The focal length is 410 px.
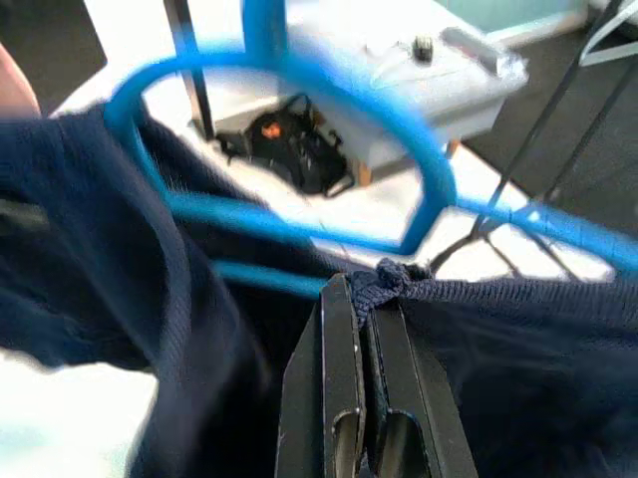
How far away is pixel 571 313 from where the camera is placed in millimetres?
85

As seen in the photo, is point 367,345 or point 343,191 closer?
point 367,345

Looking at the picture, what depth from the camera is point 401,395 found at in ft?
0.22

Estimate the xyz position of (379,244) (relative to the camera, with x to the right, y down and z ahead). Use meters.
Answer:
(0.015, 0.003, 0.101)

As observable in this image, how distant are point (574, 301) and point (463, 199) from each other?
0.03m

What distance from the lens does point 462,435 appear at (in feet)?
0.21

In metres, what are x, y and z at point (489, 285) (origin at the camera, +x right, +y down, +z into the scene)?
(0.038, 0.012, 0.089)

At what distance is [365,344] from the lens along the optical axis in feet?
0.26

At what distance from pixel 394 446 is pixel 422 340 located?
0.79 inches

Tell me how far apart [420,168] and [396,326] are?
36 millimetres

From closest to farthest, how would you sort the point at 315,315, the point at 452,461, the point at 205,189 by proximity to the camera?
the point at 452,461, the point at 315,315, the point at 205,189

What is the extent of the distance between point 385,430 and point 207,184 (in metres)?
0.09

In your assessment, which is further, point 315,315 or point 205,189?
point 205,189

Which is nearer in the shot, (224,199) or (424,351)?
(424,351)

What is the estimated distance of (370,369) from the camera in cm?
7.3

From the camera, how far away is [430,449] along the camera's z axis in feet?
0.20

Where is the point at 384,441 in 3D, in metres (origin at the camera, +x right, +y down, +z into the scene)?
(0.011, 0.036, 0.067)

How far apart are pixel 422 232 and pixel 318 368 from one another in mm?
42

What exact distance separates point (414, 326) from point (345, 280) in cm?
1.9

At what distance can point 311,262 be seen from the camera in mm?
127

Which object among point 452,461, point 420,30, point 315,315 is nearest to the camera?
point 452,461

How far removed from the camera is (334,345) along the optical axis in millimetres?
74

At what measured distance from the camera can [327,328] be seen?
78 millimetres
